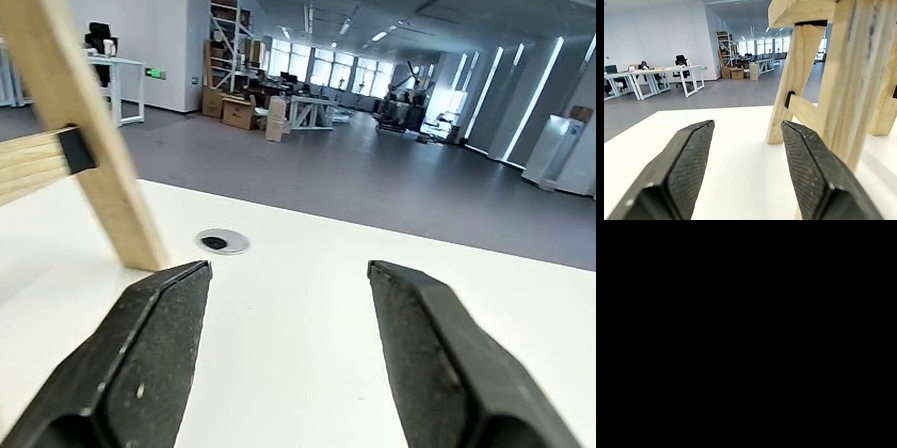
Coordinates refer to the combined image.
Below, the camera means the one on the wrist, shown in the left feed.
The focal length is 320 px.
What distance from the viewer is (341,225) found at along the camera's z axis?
0.446 meters

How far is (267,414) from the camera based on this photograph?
17.7cm

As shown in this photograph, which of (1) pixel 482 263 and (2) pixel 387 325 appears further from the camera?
(1) pixel 482 263

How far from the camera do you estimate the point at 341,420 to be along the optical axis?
181 mm

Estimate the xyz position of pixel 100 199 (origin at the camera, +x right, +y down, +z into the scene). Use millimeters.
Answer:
(-143, -18, 235)

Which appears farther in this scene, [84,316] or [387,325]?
[84,316]

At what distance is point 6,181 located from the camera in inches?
6.45

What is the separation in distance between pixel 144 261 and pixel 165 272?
0.685ft

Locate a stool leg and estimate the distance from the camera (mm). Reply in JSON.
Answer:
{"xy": [74, 114], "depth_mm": 199}

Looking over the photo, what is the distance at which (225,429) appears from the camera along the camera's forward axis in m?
0.165

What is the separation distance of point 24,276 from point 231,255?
16.6 cm

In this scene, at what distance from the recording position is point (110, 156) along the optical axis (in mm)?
213

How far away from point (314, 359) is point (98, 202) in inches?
7.64

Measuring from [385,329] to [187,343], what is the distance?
53 millimetres

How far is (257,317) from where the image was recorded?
0.820 feet

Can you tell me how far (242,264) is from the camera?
0.318 m

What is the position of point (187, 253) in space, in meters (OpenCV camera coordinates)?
(-0.110, 0.029, 0.318)
